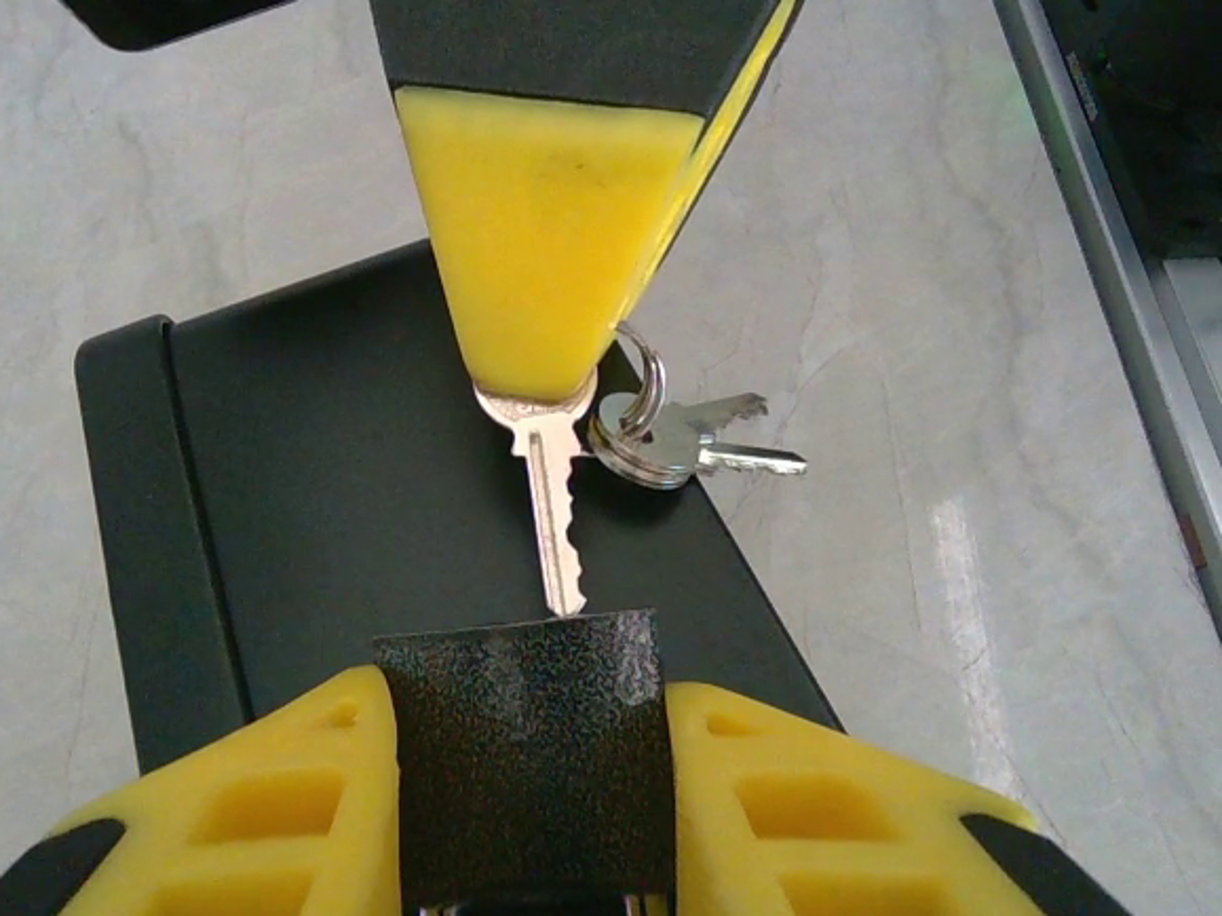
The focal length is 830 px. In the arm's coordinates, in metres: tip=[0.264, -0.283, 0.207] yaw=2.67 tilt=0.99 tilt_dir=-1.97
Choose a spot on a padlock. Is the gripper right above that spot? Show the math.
Padlock: pixel (524, 750)
Where the gripper would land: (541, 730)
Gap right in the picture ≈ -0.001 m
Gap up in the picture ≈ -0.003 m
Picture right, in the arm's axes = (cos(yaw), sin(yaw)) = (cos(2.67), sin(2.67)) = (-0.891, 0.454)
Picture up, in the arm's axes = (-sin(yaw), cos(yaw)) = (-0.454, -0.891)
Move = gap right × picture right + gap up × picture up = -0.001 × (-0.891, 0.454) + (-0.003) × (-0.454, -0.891) = (0.002, 0.002) m
Goal = tip + move = (0.264, -0.283) + (0.002, 0.002) = (0.266, -0.281) m
Distance to move = √(0.002² + 0.002²) = 0.003 m
Lined up (within 0.02 m)? 0.003 < 0.02, so yes
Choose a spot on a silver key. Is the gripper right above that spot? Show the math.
Silver key: pixel (551, 522)
Where the gripper would land: (541, 730)
Gap right in the picture ≈ 0.002 m
Gap up in the picture ≈ 0.026 m
Picture right, in the arm's axes = (cos(yaw), sin(yaw)) = (cos(2.67), sin(2.67)) = (-0.891, 0.454)
Picture up, in the arm's axes = (-sin(yaw), cos(yaw)) = (-0.454, -0.891)
Move = gap right × picture right + gap up × picture up = 0.002 × (-0.891, 0.454) + 0.026 × (-0.454, -0.891) = (-0.014, -0.022) m
Goal = tip + move = (0.264, -0.283) + (-0.014, -0.022) = (0.250, -0.305) m
Distance to move = √((-0.014)² + (-0.022)²) = 0.026 m
Lined up (within 0.02 m)? 0.026 ≥ 0.02, so no
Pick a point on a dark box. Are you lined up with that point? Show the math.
Dark box: pixel (338, 478)
Where the gripper would land: (541, 730)
Gap right in the picture ≈ -0.031 m
Gap up in the picture ≈ 0.038 m
Picture right, in the arm's axes = (cos(yaw), sin(yaw)) = (cos(2.67), sin(2.67)) = (-0.891, 0.454)
Picture up, in the arm's axes = (-sin(yaw), cos(yaw)) = (-0.454, -0.891)
Move = gap right × picture right + gap up × picture up = -0.031 × (-0.891, 0.454) + 0.038 × (-0.454, -0.891) = (0.010, -0.048) m
Goal = tip + move = (0.264, -0.283) + (0.010, -0.048) = (0.274, -0.331) m
Distance to move = √(0.010² + (-0.048)²) = 0.049 m
Lined up (within 0.02 m)? 0.049 ≥ 0.02, so no
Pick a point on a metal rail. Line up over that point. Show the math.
Metal rail: pixel (1096, 184)
Where the gripper would land: (541, 730)
Gap right in the picture ≈ 0.230 m
Gap up in the picture ≈ 0.255 m
Picture right, in the arm's axes = (cos(yaw), sin(yaw)) = (cos(2.67), sin(2.67)) = (-0.891, 0.454)
Picture up, in the arm's axes = (-sin(yaw), cos(yaw)) = (-0.454, -0.891)
Move = gap right × picture right + gap up × picture up = 0.230 × (-0.891, 0.454) + 0.255 × (-0.454, -0.891) = (-0.321, -0.123) m
Goal = tip + move = (0.264, -0.283) + (-0.321, -0.123) = (-0.057, -0.406) m
Distance to move = √((-0.321)² + (-0.123)²) = 0.344 m
Lined up already (within 0.02 m)? 0.344 ≥ 0.02, so no
